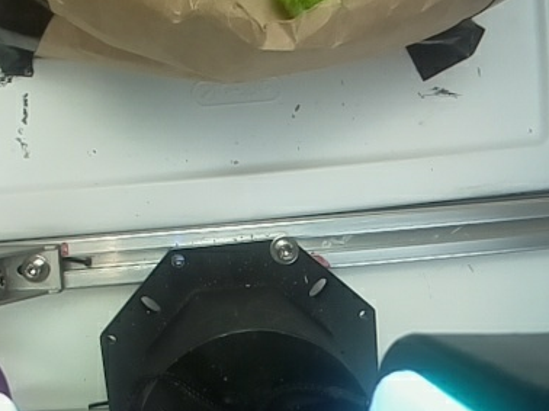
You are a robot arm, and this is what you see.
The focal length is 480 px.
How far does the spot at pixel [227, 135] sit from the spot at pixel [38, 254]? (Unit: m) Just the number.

0.127

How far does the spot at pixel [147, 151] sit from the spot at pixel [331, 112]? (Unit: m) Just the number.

0.109

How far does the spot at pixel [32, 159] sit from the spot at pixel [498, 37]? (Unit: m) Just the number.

0.285

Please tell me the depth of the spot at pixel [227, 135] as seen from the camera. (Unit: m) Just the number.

0.277

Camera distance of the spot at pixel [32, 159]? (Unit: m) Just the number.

0.258

